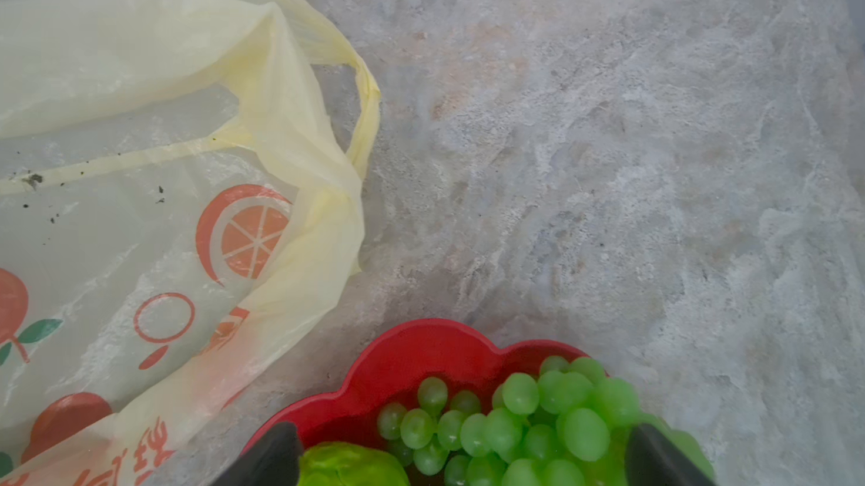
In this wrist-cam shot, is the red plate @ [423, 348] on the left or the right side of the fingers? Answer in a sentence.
From the hand's current position, the red plate is to the left.

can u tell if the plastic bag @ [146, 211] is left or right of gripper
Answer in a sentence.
Aligning the TCP with the plastic bag requires a shift to the left.

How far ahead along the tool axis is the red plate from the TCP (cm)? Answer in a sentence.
To be level with the red plate, the gripper must still advance 10.8 cm.

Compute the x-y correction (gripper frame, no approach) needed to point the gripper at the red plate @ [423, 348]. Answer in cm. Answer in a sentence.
In the tool frame, pointing the fingers straight at the red plate @ [423, 348] calls for a shift of 2.6 cm left and 7.3 cm down.

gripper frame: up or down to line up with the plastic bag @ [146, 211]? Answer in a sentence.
In the gripper's frame, pointing straight at the plastic bag @ [146, 211] requires the gripper to move down.

